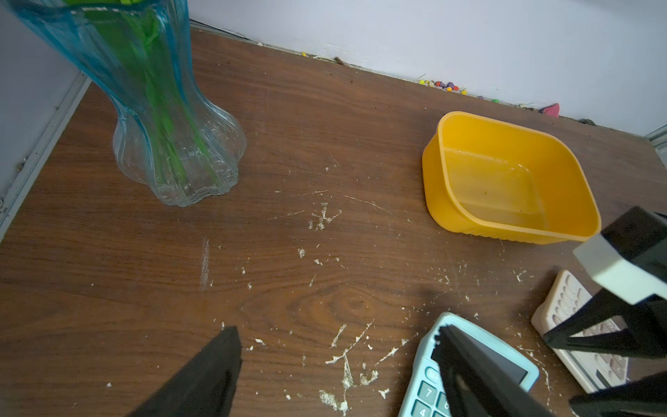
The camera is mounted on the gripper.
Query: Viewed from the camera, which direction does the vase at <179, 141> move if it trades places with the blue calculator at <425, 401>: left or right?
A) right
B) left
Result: A
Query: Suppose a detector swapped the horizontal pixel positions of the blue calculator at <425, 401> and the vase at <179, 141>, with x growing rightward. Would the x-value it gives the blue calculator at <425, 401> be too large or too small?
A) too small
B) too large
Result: A
